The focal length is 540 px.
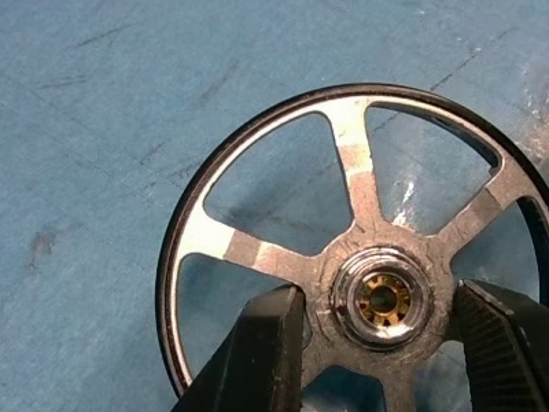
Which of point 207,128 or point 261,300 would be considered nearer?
point 261,300

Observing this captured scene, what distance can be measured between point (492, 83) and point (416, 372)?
3.87 inches

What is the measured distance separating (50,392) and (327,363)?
0.198ft

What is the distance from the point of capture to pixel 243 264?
107 millimetres

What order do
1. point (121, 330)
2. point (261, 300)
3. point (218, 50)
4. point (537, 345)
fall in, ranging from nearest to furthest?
point (537, 345), point (261, 300), point (121, 330), point (218, 50)

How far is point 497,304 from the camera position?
3.27 inches

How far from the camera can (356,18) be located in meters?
0.173

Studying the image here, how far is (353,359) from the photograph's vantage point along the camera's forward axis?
0.330ft

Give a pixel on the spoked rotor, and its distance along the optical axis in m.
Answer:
[367, 297], 0.100 m

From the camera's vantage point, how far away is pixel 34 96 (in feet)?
0.511

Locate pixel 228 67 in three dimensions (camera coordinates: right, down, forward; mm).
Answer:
(-13, -39, 162)

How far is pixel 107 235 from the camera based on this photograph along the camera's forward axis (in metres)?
0.134

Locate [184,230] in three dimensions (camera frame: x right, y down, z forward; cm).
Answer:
(-1.9, 0.5, 11.6)

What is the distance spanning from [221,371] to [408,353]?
4.1 centimetres

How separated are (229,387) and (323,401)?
0.039 meters

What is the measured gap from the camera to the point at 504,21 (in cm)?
17.4

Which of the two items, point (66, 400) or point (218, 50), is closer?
point (66, 400)

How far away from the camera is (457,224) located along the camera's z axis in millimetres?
107
